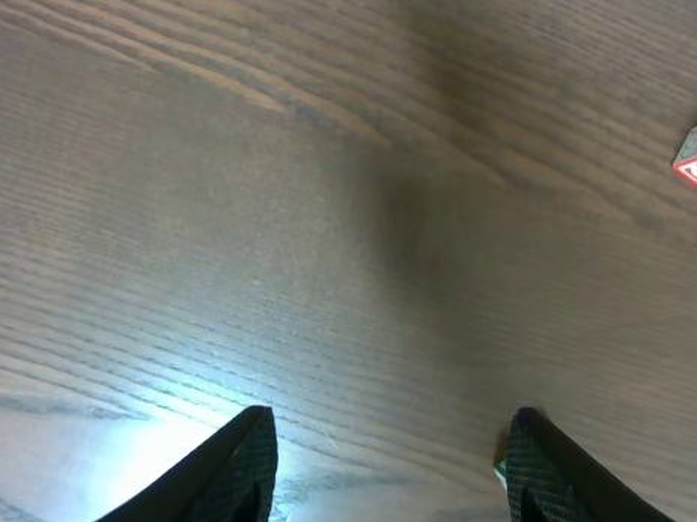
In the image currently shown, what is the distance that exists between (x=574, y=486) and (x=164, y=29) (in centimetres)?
29.9

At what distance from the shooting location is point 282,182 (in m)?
0.278

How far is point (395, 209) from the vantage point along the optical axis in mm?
282

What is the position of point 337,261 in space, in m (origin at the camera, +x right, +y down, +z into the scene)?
(-0.005, 0.000, 0.277)

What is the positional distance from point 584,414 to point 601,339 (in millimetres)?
46

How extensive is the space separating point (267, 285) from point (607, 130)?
0.230 metres

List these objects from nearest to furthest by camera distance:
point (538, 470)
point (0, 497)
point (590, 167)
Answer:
point (538, 470)
point (0, 497)
point (590, 167)

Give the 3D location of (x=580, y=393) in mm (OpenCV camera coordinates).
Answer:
(139, 80, 283)

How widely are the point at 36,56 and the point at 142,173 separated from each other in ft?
0.272

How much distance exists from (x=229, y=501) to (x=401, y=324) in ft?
0.688

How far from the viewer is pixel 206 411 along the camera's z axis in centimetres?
26.7

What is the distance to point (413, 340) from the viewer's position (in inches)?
10.93

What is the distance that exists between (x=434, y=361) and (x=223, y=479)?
21.9 centimetres

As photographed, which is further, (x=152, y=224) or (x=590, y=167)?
(x=590, y=167)

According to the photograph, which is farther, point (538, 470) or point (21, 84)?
point (21, 84)

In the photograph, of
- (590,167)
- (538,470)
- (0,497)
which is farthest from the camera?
(590,167)

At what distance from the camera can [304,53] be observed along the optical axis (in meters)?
0.284

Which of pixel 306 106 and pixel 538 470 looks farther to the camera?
pixel 306 106

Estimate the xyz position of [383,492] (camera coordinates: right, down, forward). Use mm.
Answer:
(20, 129, 271)

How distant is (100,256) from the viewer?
0.880 feet

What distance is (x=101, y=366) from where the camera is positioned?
26.5cm

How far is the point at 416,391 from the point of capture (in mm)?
276

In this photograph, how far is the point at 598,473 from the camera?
0.065 metres
